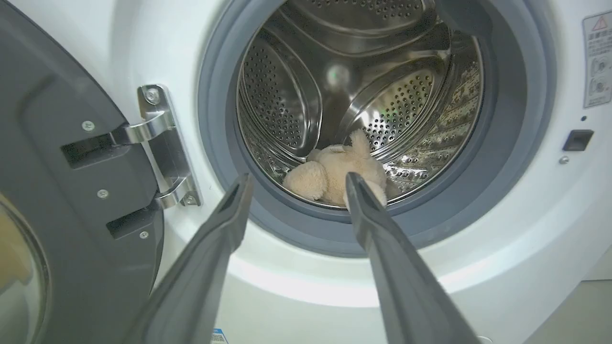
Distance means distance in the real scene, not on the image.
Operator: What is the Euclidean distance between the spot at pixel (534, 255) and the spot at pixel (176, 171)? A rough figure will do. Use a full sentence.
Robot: The straight-line distance between the spot at pixel (534, 255) and the spot at pixel (176, 171) is 430 millimeters.
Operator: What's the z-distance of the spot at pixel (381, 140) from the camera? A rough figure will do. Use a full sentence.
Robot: The estimated depth of the spot at pixel (381, 140) from the camera is 630 millimeters.
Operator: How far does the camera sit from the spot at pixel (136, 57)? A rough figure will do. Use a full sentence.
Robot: Measured from the camera, the spot at pixel (136, 57) is 204 millimeters away.
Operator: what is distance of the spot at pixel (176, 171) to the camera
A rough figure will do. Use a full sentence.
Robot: From the viewpoint of this photo, the spot at pixel (176, 171) is 259 millimeters away.
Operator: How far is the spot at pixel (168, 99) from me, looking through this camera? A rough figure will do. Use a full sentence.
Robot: From the lens, the spot at pixel (168, 99) is about 221 millimeters away.
